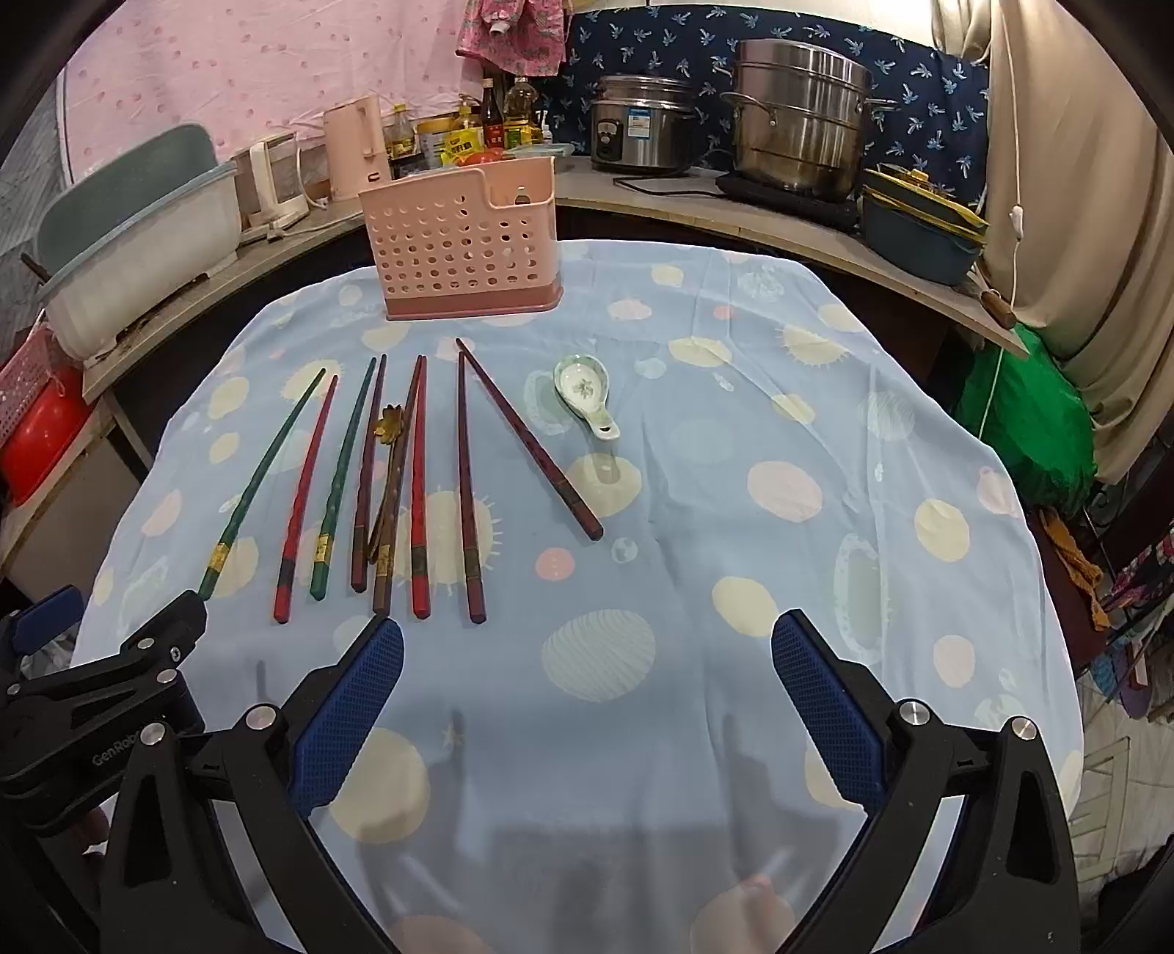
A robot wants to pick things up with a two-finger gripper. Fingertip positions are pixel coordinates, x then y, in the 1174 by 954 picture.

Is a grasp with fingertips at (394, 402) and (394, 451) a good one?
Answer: No

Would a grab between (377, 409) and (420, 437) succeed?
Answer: Yes

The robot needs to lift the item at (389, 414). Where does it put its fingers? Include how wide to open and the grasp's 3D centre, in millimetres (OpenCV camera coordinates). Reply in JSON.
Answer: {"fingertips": [[377, 408], [417, 441]], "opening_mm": 60, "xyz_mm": [-135, -49, 293]}

